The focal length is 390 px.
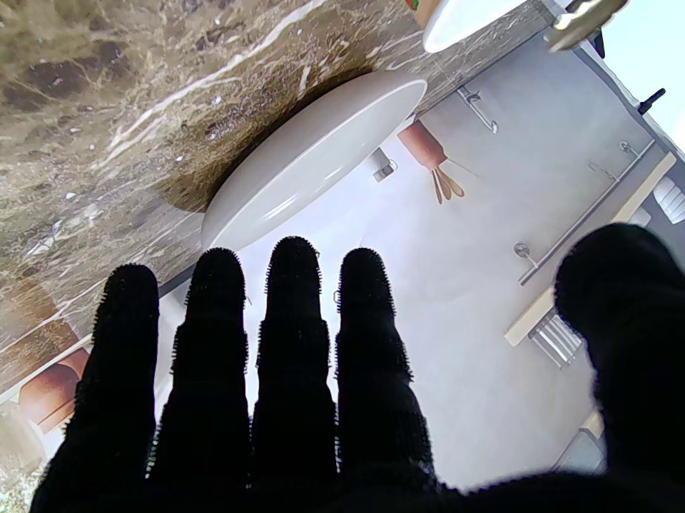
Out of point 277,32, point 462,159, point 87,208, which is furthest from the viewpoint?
point 462,159

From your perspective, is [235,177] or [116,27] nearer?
[116,27]

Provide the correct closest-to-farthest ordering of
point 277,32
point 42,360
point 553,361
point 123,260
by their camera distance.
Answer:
point 277,32
point 123,260
point 42,360
point 553,361

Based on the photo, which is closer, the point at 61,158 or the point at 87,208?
the point at 61,158

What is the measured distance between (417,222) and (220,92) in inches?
24.41

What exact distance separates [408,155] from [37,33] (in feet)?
2.451

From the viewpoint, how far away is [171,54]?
0.139m

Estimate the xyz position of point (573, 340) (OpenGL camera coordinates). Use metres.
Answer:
(0.411, -0.151, -0.757)

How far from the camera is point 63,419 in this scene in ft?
1.624

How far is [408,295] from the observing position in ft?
2.404

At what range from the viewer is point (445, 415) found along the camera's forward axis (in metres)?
0.695

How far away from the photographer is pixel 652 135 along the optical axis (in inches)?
36.19

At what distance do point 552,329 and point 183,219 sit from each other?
690mm

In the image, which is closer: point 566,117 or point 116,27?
point 116,27

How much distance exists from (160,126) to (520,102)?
34.39 inches

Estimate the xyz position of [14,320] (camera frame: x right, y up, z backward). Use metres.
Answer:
(-0.242, -0.048, -0.259)

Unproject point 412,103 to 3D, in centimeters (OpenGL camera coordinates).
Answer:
(6.4, 14.2, -37.2)

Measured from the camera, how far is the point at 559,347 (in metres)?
0.748

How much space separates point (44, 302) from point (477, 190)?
29.37 inches

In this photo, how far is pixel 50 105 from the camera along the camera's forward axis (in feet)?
0.391

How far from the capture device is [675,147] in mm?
928

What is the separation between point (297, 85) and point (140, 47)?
0.130 meters

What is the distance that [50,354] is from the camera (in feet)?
1.391
